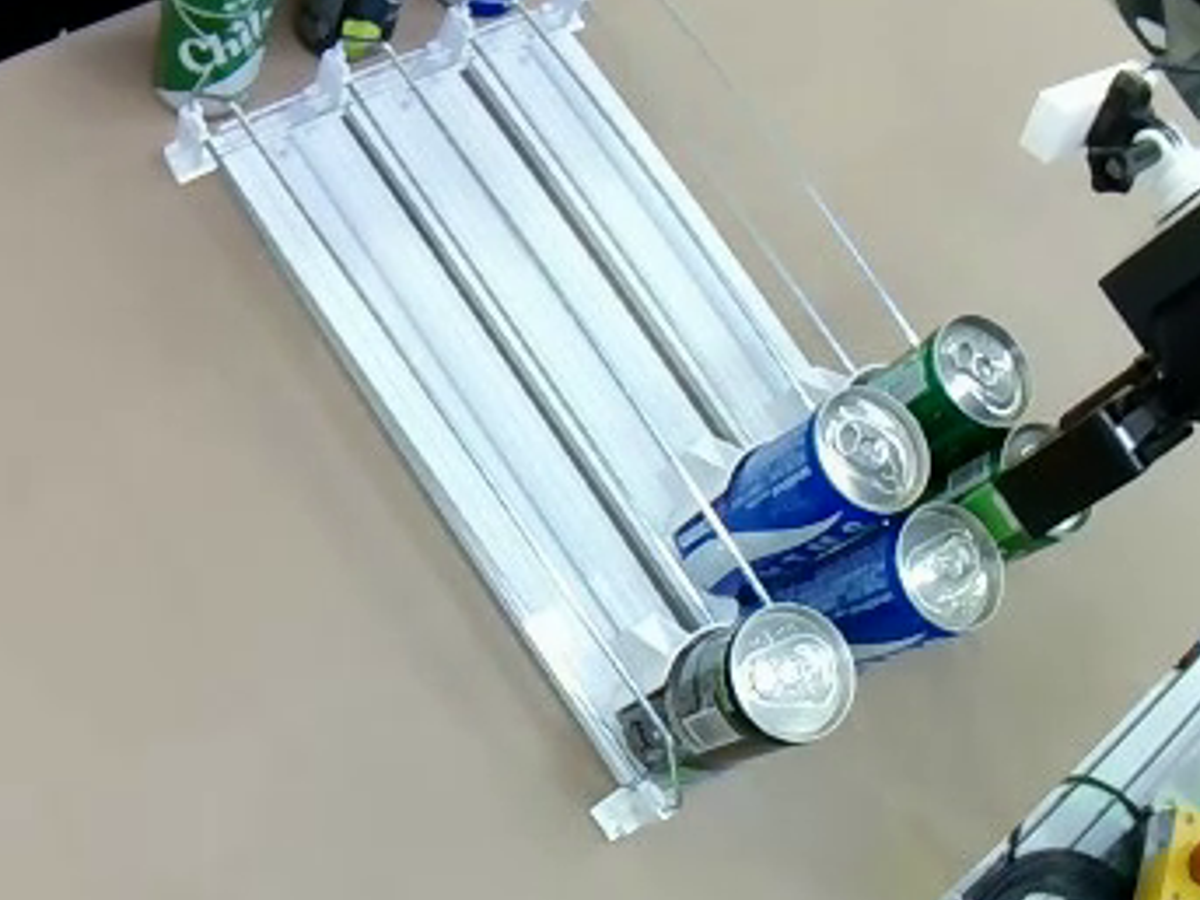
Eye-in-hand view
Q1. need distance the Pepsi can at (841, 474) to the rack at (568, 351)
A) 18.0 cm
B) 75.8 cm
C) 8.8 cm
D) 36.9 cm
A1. A)

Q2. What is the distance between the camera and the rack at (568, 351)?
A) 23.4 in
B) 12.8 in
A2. A)

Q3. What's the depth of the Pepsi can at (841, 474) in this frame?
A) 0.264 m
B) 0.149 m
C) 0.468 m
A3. C)

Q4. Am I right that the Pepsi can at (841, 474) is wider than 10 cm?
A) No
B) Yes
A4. A)

